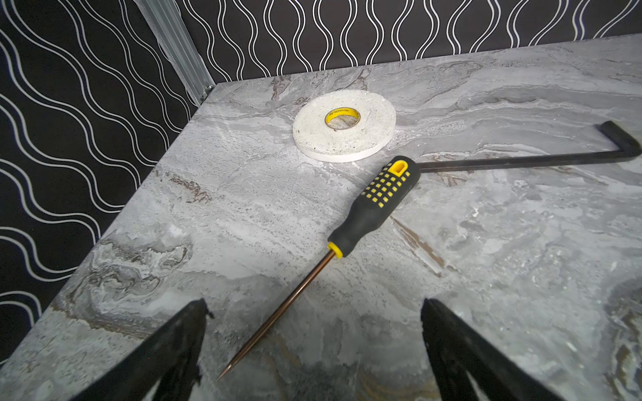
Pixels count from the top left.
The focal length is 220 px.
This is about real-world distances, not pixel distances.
Input: What's the distance between point (243, 349) and point (308, 100)?
Output: 27.7 cm
Input: Depth to point (271, 284), please.
Output: Close to 16.3 cm.
Input: quick check: point (308, 100) or point (200, 329) closer to cam?
Output: Point (200, 329) is closer.
